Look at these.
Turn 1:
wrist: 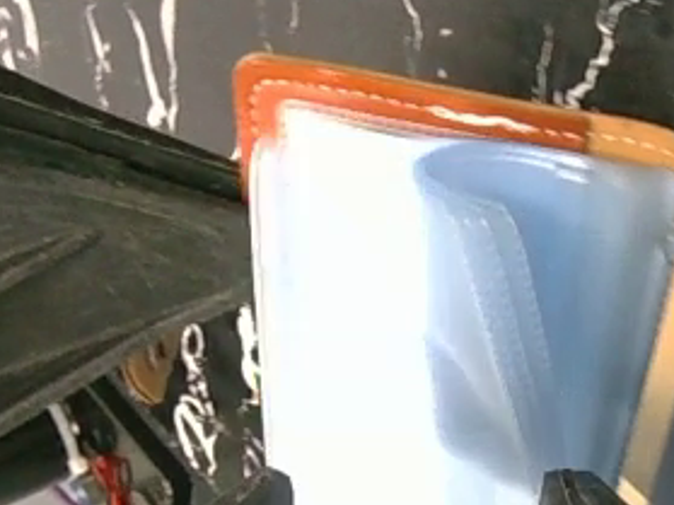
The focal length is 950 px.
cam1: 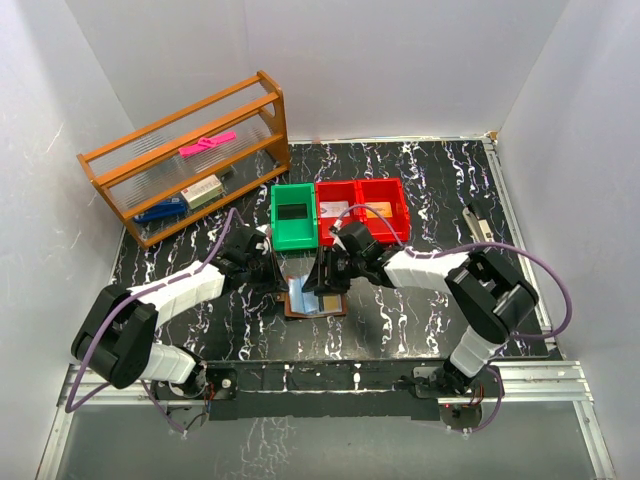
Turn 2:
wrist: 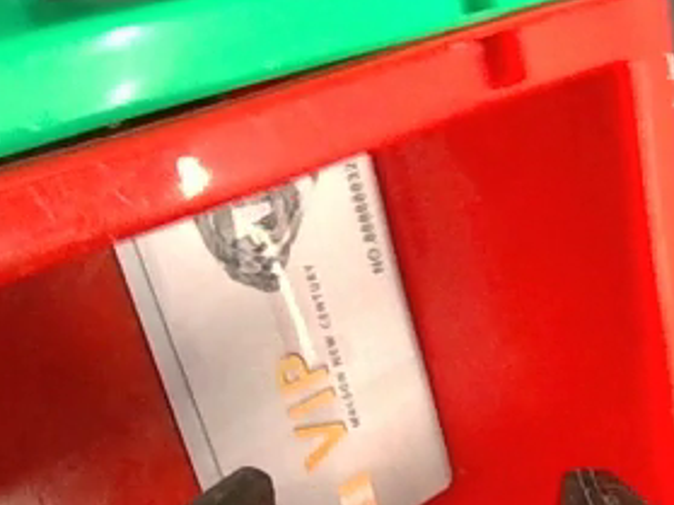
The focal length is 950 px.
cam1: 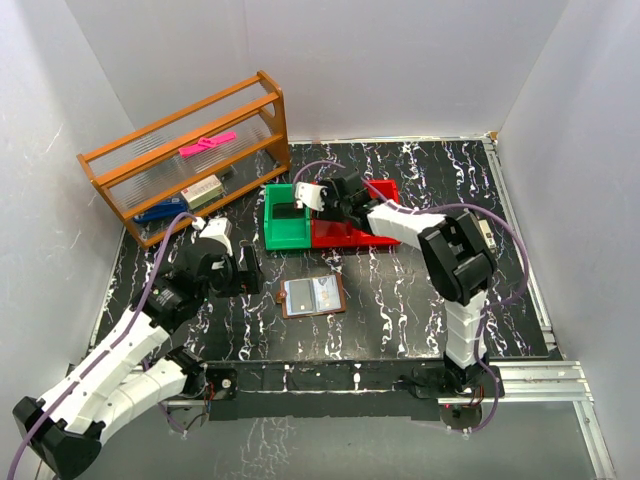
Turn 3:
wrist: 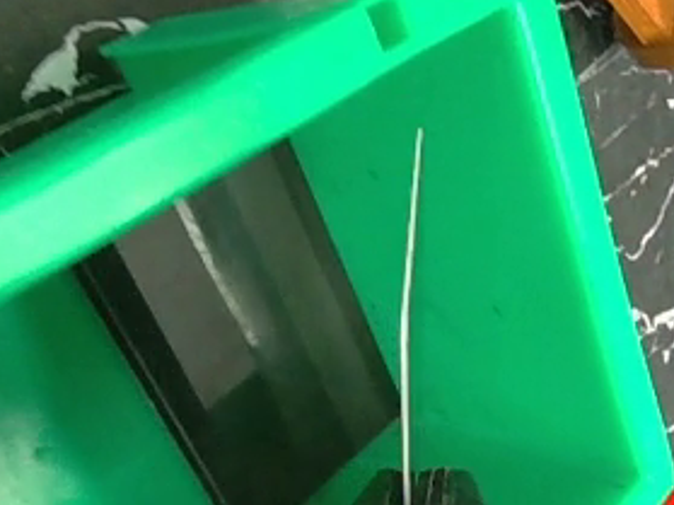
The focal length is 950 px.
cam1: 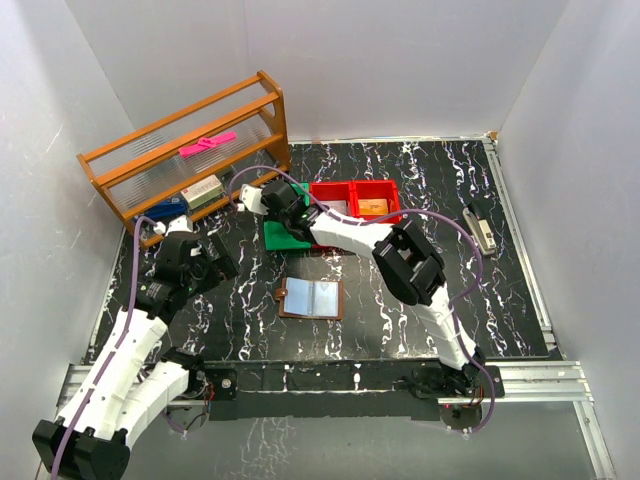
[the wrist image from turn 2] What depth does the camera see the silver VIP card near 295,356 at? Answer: Approx. 20 cm
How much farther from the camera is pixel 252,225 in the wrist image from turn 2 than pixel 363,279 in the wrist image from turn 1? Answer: 3 cm
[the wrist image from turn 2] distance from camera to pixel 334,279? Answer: Approx. 21 cm
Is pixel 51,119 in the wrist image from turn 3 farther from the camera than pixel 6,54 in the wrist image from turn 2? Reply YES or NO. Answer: YES
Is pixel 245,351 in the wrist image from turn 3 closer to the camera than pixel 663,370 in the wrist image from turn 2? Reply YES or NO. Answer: NO
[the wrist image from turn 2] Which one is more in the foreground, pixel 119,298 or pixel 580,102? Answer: Pixel 580,102
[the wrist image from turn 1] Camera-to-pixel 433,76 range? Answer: Approx. 18 cm
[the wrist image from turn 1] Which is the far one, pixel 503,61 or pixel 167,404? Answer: Pixel 167,404
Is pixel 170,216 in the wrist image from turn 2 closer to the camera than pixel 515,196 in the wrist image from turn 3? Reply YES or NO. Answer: YES
